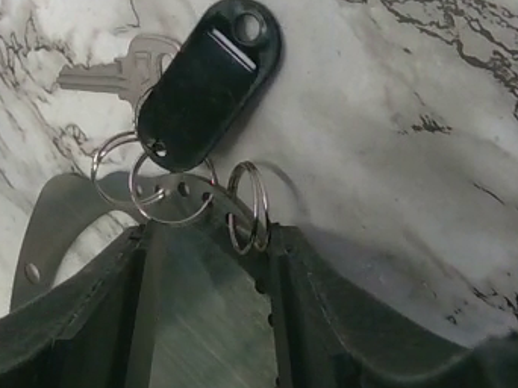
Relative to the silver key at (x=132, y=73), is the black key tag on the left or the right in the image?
right
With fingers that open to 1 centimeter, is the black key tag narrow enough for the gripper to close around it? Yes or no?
no
